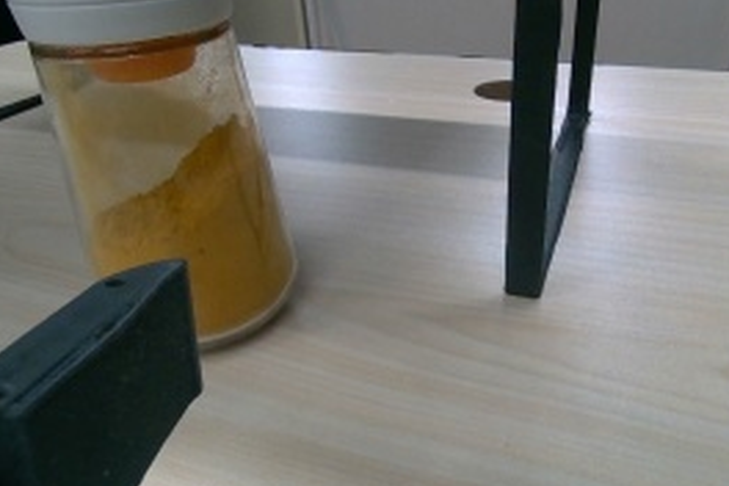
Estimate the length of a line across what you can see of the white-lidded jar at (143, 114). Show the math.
Physical size ≈ 3.2 cm
Opposite edges: (60, 133), (246, 91)
Size in pixels = √((246 − 60)² + (133 − 91)²) = 191 px
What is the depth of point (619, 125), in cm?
24.0
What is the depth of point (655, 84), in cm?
28.7
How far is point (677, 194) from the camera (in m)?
0.19
